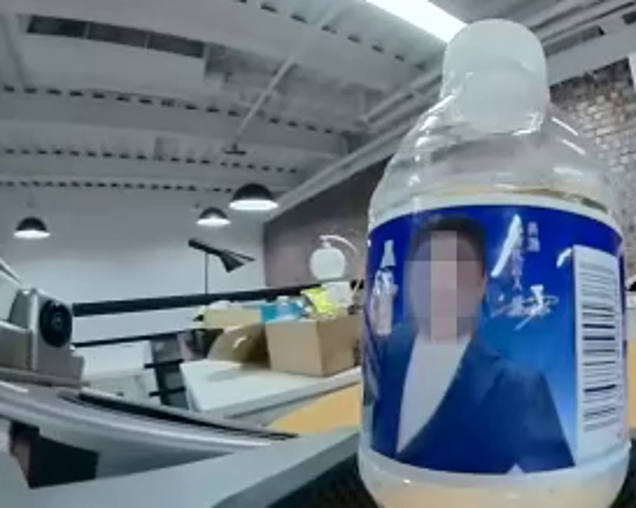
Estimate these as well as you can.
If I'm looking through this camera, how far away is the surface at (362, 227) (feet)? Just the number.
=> 15.0
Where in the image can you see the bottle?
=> (490, 439)
